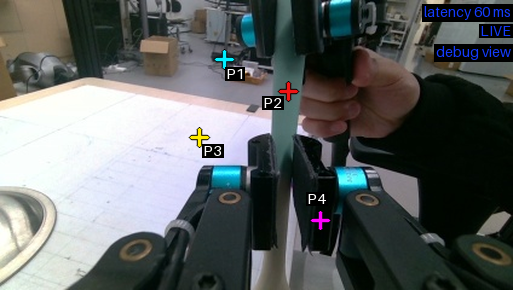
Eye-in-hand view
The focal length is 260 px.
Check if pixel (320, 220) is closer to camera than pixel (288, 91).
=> yes
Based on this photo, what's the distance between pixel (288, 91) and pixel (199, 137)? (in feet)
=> 1.1
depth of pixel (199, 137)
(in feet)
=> 1.4
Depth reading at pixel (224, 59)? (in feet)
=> 12.7
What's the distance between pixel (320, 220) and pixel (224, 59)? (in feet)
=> 13.2
